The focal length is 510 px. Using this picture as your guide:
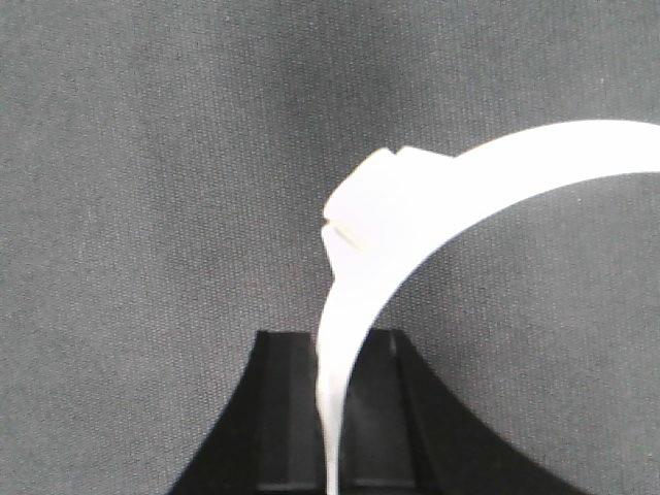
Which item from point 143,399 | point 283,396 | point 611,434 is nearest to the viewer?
point 283,396

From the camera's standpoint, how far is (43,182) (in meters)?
0.26

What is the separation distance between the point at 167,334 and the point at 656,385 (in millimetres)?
227

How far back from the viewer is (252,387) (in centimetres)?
9.5

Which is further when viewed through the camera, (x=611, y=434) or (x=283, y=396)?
(x=611, y=434)

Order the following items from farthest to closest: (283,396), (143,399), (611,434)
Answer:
(143,399), (611,434), (283,396)

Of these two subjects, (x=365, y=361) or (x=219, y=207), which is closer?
(x=365, y=361)

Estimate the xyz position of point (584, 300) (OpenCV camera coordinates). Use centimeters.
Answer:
(11.4, 3.1, 23.0)

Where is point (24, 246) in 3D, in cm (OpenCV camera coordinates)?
(-15.4, 0.8, 25.9)

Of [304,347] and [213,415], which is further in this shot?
[213,415]

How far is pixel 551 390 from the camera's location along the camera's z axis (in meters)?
0.23

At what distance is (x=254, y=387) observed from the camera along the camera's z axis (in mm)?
95

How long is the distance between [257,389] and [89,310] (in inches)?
7.67

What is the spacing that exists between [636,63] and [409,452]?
211 mm

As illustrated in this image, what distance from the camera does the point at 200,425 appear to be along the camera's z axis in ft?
0.83

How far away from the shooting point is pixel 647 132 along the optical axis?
129mm

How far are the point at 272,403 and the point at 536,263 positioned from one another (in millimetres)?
175

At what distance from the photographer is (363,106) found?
235mm

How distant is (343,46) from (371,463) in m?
0.20

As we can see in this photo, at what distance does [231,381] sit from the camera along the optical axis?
251 mm

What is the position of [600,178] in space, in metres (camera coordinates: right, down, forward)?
(0.119, -0.023, 0.225)

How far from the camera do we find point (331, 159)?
0.24 m

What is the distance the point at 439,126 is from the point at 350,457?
177mm
